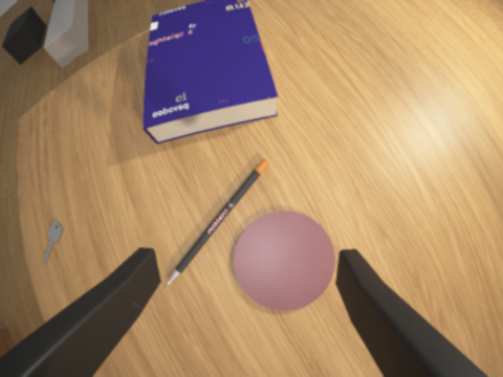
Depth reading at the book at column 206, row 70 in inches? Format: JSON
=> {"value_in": 9.2}
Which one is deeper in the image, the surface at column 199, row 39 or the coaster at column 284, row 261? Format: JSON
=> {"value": "surface at column 199, row 39"}
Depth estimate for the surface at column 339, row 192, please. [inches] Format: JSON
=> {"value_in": 8.8}
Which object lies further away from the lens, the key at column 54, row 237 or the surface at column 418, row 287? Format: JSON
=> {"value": "key at column 54, row 237"}
